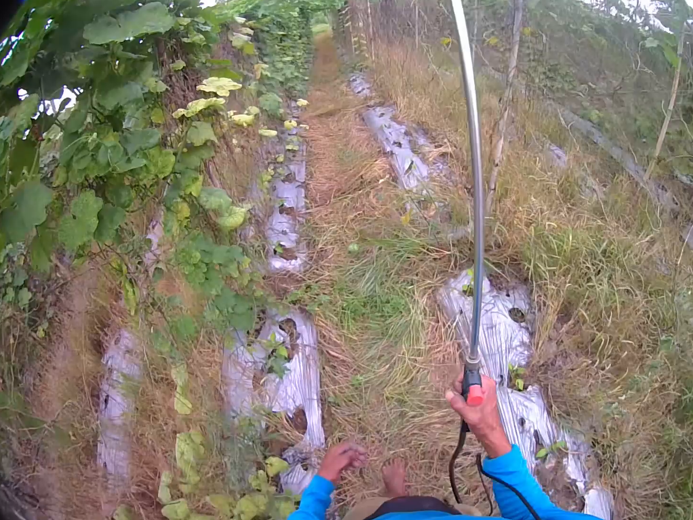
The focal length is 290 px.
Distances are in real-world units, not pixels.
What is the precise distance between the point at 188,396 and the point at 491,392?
891 millimetres

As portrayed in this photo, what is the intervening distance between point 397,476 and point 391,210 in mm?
1627

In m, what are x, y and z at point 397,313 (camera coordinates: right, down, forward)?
(0.281, 0.296, 1.592)

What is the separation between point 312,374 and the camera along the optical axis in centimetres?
143.5

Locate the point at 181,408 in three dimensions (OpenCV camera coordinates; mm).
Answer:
(-553, 464, 747)

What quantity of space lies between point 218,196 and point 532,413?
1667 millimetres

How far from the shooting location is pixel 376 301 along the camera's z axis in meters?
1.672

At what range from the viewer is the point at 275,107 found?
2.575m

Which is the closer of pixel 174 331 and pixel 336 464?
pixel 336 464

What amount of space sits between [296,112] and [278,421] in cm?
407.5

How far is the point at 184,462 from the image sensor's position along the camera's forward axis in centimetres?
57.8

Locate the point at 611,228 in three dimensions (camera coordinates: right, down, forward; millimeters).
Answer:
(1589, -220, 1215)

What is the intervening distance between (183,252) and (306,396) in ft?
3.005

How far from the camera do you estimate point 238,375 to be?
3.949ft

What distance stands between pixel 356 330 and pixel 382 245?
0.569 m

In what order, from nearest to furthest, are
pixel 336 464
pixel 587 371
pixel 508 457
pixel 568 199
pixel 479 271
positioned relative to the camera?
pixel 479 271, pixel 508 457, pixel 336 464, pixel 587 371, pixel 568 199

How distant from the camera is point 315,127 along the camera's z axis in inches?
136.23

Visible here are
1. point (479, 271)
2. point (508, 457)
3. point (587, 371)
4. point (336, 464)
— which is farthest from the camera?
point (587, 371)

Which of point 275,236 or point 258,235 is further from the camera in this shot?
point 275,236

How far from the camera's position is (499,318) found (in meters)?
1.352

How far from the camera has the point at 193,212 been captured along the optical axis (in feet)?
3.471

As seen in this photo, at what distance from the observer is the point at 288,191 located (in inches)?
99.43
